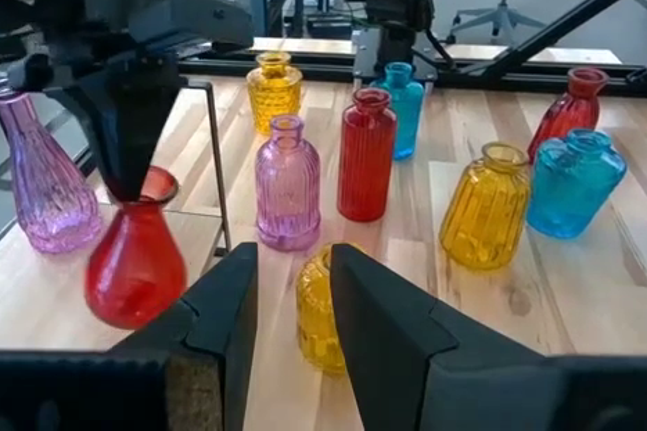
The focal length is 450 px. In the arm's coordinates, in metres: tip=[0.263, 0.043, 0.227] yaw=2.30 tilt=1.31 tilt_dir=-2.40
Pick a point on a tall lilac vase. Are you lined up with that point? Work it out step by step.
Tall lilac vase: pixel (40, 169)
Where the gripper would land if lowered straight down: below the picture
Offset right in the picture ≈ -0.193 m
Offset up in the picture ≈ 0.222 m
Picture right, in the arm's axes = (cos(yaw), sin(yaw)) = (cos(2.30), sin(2.30)) = (-0.666, 0.746)
Picture up, in the arm's axes = (-sin(yaw), cos(yaw)) = (-0.746, -0.666)
Move = offset right × picture right + offset up × picture up = -0.193 × (-0.666, 0.746) + 0.222 × (-0.746, -0.666) = (-0.037, -0.292) m
Target = tip + move = (0.263, 0.043) + (-0.037, -0.292) = (0.226, -0.249) m
Distance to move = √((-0.037)² + (-0.292)²) = 0.294 m
Lined up (within 0.02 m)? 0.294 ≥ 0.02, so no
